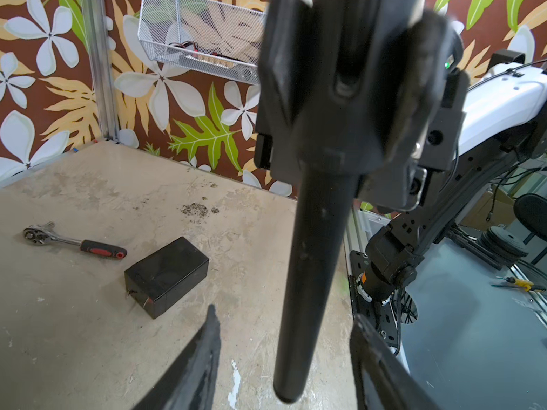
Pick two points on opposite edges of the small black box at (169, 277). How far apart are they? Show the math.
Physical span ≈ 7.9 cm
Edge pixels: (150, 255), (184, 294)
Span in the image = √((184 - 150)² + (294 - 255)²) = 52 px
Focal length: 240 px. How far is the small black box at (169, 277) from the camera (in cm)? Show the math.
Depth = focal length · physical span / span in the image = 240 · 7.9 / 52 = 36.5 cm
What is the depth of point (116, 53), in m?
0.623
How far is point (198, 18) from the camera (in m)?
0.548
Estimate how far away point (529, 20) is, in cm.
47.4
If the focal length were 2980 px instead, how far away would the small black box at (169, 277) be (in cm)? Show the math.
Depth = focal length · physical span / span in the image = 2980 · 7.9 / 52 = 452.7 cm
